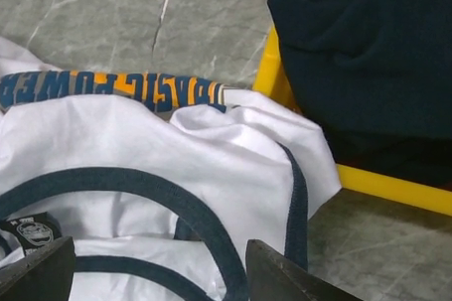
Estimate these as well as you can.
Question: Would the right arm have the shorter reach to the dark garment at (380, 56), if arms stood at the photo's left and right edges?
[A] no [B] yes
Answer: B

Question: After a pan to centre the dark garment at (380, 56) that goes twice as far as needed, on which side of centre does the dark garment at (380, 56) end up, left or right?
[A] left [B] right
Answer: A

